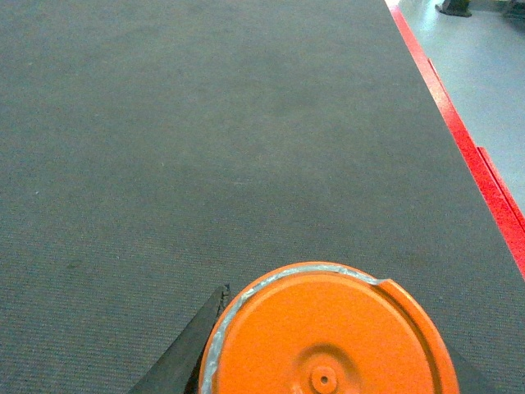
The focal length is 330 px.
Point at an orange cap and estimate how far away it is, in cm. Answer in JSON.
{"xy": [329, 333], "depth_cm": 6.3}
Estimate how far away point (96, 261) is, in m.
0.267
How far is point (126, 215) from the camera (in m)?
0.300
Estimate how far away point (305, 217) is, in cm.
31.5
